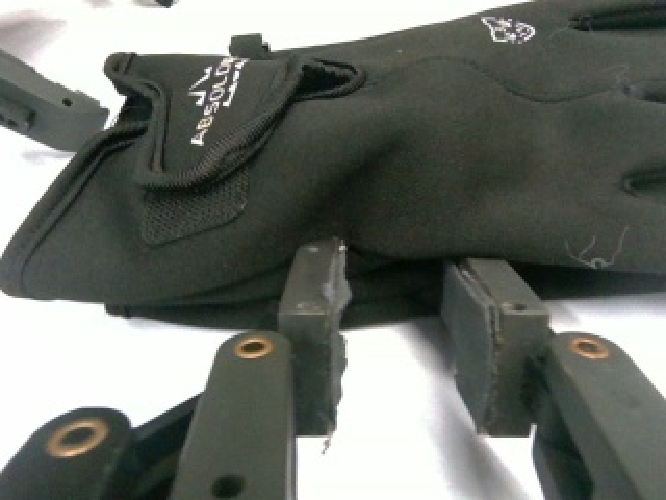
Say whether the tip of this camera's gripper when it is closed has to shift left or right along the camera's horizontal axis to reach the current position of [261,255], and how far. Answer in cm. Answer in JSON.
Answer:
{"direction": "left", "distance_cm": 2.9}

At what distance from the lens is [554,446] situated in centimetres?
6.3

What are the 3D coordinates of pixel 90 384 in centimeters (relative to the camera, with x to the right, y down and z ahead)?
(-6.2, 3.5, 11.9)

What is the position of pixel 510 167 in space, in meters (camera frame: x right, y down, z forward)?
(0.035, -0.016, 0.088)

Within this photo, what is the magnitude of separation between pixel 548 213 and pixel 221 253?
64 mm

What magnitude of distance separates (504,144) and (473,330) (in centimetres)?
3.8

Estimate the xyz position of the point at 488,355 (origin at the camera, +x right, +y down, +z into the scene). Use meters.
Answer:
(0.024, 0.016, 0.069)

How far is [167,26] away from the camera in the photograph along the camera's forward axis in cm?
20.1

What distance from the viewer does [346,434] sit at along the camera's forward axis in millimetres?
103

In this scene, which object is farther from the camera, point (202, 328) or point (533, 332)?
point (202, 328)

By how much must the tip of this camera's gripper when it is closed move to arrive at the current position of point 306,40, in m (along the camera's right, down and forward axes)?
(-0.025, -0.091, 0.072)

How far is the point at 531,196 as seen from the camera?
87 mm

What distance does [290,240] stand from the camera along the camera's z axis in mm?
92

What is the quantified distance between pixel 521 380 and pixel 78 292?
0.088 meters

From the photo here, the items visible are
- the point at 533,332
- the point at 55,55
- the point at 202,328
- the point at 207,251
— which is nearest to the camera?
the point at 533,332

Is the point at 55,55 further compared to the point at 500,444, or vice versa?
the point at 55,55

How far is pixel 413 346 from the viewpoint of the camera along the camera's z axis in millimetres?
110

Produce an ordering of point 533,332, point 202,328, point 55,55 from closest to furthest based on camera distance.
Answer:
point 533,332 < point 202,328 < point 55,55

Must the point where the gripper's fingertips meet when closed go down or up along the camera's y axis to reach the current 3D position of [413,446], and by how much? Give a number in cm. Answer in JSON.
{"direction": "down", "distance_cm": 3.7}

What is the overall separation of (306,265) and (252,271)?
0.015 meters

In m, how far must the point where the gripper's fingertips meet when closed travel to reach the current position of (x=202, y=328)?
0.048

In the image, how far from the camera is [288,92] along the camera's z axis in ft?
0.308

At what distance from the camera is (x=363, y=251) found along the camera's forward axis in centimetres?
9.4

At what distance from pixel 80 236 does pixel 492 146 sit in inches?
3.44

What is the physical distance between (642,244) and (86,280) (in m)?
0.110

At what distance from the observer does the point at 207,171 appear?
89 millimetres

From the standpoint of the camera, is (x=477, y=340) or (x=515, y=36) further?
(x=515, y=36)
